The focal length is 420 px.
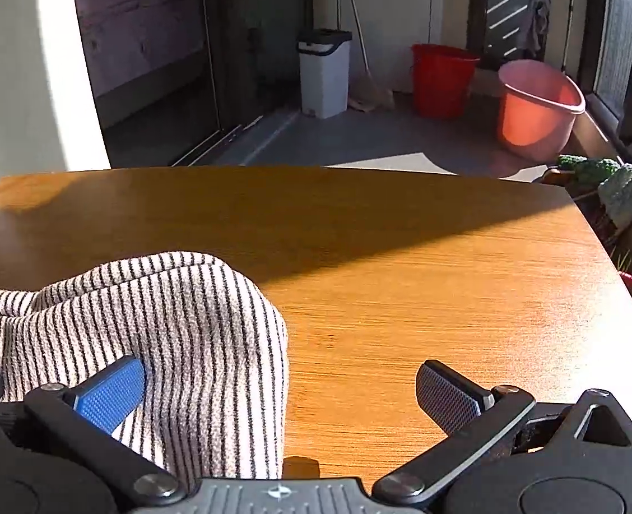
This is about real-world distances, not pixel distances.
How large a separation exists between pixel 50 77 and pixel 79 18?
3.078 ft

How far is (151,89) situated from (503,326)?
198.8 centimetres

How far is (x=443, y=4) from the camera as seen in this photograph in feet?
5.898

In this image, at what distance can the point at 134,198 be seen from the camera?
0.315m

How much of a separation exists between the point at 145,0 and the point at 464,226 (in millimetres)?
1895

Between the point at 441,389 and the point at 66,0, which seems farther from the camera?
the point at 66,0

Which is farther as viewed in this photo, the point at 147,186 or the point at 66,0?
the point at 66,0

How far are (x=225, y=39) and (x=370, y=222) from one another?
1367 mm

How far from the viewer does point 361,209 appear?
30.1 cm

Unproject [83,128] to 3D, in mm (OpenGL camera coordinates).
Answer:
(-469, 266, -725)

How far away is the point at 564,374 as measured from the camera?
0.188 meters

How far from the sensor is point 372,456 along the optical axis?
0.161 meters

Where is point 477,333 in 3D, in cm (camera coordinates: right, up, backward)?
(8.8, -4.1, -21.3)

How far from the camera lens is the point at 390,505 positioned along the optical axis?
5.4 cm

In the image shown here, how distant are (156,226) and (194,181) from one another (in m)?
0.065

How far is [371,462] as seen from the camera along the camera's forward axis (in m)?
0.159

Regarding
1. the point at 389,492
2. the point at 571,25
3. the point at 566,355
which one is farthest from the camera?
the point at 571,25

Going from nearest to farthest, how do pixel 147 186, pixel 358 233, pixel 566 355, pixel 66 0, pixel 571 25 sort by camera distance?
pixel 566 355 < pixel 358 233 < pixel 147 186 < pixel 66 0 < pixel 571 25

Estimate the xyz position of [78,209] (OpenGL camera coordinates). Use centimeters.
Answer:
(-19.7, 4.0, -30.6)

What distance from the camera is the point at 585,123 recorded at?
1.531 meters

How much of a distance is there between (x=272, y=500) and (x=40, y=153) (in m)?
0.808

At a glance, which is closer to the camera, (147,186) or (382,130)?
(147,186)

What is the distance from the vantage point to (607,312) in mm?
220
